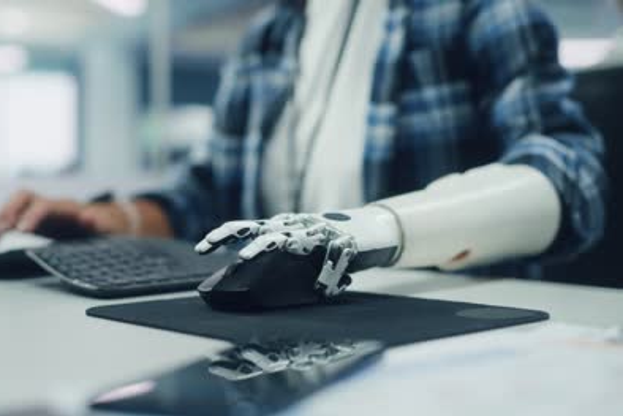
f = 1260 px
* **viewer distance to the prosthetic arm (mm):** 1055
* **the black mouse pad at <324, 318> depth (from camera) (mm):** 882
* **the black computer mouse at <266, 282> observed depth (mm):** 905
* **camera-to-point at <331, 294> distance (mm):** 952
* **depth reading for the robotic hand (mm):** 919
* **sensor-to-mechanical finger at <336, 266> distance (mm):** 938
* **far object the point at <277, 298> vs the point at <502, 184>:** point at <502, 184>
